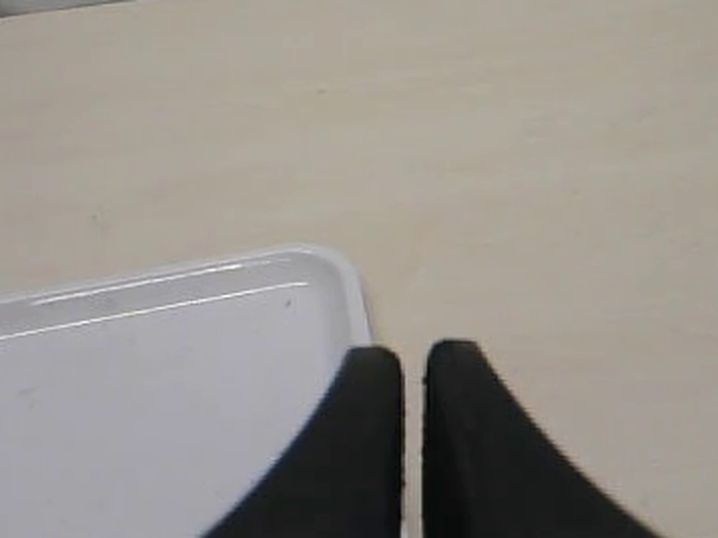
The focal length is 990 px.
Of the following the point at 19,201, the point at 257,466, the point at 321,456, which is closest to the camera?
the point at 321,456

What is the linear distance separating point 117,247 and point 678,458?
0.259 metres

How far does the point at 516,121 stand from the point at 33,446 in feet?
0.898

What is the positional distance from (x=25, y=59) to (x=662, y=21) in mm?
390

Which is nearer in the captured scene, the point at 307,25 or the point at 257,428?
the point at 257,428

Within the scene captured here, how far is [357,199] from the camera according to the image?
0.461 m

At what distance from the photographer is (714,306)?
15.06 inches

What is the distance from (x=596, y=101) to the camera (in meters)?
0.504

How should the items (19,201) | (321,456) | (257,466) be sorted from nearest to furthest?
(321,456)
(257,466)
(19,201)

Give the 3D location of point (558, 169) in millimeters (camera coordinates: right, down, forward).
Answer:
(94, -47, 462)

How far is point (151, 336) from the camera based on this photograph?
40.8 centimetres

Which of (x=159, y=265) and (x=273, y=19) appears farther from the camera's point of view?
(x=273, y=19)

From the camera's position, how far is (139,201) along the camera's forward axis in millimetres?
483

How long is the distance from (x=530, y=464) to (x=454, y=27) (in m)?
0.526

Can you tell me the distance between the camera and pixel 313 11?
2.048 feet

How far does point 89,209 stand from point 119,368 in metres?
0.115

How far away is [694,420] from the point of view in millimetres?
343

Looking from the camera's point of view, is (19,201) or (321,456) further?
(19,201)

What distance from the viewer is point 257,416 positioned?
0.368 m

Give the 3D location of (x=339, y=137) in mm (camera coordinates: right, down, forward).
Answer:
(-10, -68, 506)

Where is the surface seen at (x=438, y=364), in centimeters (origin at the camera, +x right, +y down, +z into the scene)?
(0.9, 1.0, 10.9)

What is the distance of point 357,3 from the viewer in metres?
0.628

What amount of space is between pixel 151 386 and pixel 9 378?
5.9 centimetres
